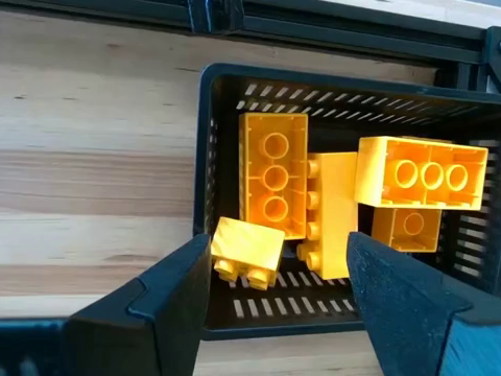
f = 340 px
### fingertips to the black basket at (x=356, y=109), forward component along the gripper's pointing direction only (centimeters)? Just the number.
8.0

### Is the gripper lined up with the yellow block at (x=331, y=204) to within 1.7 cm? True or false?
False.

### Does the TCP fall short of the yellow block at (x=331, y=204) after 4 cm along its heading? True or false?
True.

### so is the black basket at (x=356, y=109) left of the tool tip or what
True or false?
False.

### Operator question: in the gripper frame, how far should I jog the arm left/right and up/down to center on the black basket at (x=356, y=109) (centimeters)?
4.4 to the right, then 3.3 up

